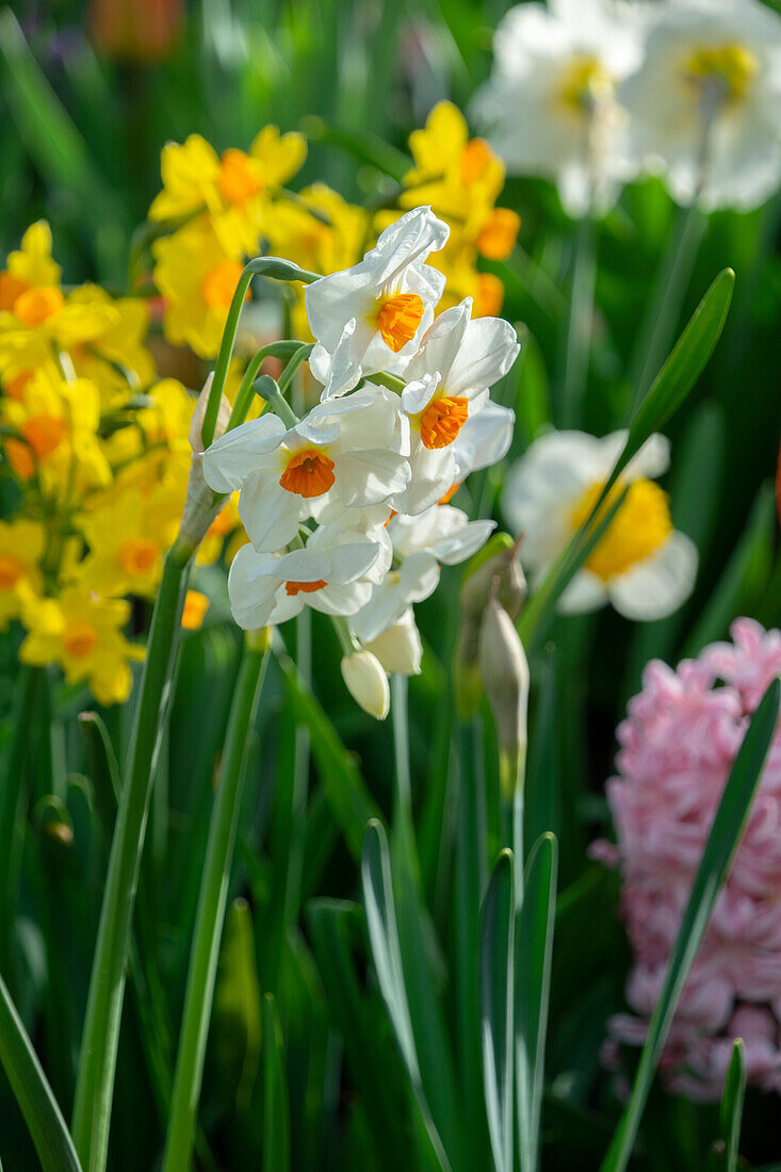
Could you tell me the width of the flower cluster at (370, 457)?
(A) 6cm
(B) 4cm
A
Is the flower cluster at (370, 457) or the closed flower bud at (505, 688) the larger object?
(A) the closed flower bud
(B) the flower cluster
B
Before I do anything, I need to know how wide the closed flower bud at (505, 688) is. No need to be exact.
1cm
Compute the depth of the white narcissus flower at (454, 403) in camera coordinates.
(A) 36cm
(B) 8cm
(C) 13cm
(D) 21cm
A
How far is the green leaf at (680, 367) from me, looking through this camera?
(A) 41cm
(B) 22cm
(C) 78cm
A
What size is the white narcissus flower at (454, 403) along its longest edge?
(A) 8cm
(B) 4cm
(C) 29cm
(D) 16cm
B
